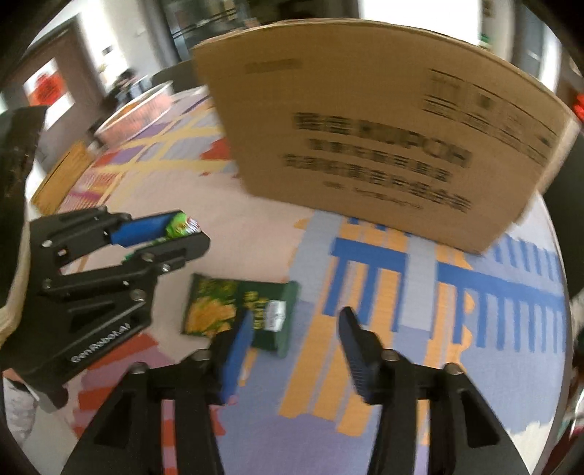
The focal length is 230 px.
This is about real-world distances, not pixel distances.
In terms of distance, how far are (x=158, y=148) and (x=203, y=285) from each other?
12.78 inches

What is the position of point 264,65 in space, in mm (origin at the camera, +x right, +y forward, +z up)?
(-16, 86, 95)

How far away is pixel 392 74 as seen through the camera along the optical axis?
2.68 inches

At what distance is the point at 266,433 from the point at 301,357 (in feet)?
0.188

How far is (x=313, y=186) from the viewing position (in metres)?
0.159

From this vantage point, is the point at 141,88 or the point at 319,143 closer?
the point at 319,143

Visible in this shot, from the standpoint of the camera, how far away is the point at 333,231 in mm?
174

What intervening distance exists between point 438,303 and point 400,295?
31 millimetres

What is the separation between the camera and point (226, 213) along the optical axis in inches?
7.93

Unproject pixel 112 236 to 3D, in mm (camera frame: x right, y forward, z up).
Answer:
(-111, 103, 9)

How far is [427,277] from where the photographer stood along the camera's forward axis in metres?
0.144

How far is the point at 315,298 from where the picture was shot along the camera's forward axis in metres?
0.149

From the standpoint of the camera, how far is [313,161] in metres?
0.137

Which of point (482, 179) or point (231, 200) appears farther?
point (231, 200)

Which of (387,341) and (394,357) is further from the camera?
(387,341)

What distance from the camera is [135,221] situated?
11.4cm

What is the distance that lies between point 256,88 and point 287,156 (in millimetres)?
52

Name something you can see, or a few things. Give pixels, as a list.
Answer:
- green snack packet (235,304)
